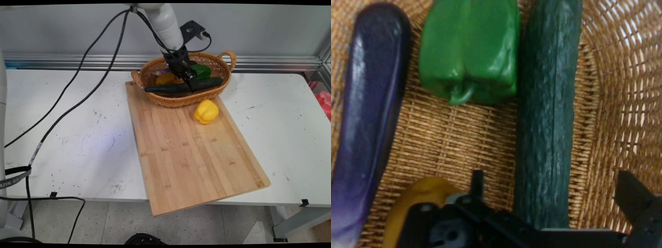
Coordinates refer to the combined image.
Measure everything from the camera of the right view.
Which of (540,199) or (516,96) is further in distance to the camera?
(516,96)

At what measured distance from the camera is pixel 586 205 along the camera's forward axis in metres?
0.241

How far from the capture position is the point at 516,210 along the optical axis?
19.9 centimetres

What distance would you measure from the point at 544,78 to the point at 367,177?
0.138 meters

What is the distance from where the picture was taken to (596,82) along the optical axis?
0.257 meters

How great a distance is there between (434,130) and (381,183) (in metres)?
0.057

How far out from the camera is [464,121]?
0.255 meters

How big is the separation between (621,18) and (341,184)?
234mm

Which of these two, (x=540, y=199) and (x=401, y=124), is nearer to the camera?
(x=540, y=199)

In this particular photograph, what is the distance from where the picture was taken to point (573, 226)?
0.792ft

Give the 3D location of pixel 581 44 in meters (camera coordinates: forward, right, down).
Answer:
(0.259, 0.069, -0.065)

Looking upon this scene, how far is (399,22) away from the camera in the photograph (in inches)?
8.71

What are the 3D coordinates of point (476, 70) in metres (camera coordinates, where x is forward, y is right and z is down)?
(0.190, -0.013, -0.032)

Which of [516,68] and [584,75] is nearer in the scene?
[516,68]

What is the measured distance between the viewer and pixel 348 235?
21.2cm

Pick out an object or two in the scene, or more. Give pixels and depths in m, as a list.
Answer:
- green bell pepper [469,50]: 0.191 m
- purple eggplant [369,118]: 0.215 m
- yellow-orange vegetable [415,199]: 0.196 m
- long dark green cucumber [549,103]: 0.203 m

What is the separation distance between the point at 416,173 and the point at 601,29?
0.187 meters

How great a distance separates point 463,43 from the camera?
192 mm
